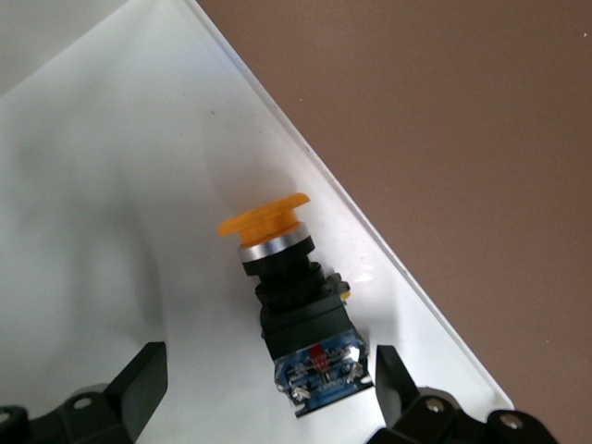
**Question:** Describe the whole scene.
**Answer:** A push-button switch with an orange mushroom-shaped cap, a black body and a blue translucent base lies on a smooth white surface with a raised edge. Beyond that edge is a plain brown surface. Two black gripper fingers reach in from the bottom corners, on either side of the switch's lower end.

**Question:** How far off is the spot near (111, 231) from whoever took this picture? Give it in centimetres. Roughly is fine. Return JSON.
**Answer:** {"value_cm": 16}

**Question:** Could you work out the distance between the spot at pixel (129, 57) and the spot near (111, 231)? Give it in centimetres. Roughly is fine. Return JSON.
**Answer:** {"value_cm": 8}

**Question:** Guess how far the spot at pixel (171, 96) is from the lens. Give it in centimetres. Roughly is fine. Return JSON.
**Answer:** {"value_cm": 16}

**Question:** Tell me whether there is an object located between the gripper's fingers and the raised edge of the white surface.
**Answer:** Yes, there is.

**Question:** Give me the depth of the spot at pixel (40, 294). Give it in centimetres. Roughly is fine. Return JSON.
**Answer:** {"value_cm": 16}

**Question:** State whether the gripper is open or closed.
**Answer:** Open.

